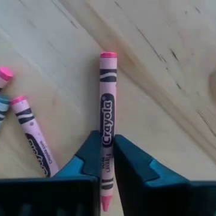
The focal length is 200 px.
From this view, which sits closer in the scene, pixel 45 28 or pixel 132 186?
pixel 132 186

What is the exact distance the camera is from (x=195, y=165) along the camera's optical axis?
0.112m

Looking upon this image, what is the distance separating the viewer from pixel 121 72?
0.099m

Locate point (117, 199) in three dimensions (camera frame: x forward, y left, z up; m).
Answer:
(0.115, -0.006, -0.054)

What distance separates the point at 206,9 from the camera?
9.3 centimetres

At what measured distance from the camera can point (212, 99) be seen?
0.103 metres

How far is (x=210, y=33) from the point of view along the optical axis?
0.096 meters

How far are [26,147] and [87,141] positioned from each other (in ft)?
0.132

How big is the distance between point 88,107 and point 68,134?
0.019 meters

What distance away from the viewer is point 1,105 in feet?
0.315

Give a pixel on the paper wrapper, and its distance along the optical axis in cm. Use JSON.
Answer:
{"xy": [106, 139], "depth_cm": 9.7}

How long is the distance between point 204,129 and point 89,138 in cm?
6.2

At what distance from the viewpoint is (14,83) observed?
0.099 metres

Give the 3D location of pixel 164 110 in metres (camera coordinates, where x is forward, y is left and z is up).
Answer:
(0.104, -0.029, -0.001)

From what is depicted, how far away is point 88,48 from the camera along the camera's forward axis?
0.096 metres

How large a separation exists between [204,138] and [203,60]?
41mm

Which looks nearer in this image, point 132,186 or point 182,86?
point 132,186

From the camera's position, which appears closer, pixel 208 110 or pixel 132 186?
pixel 132 186
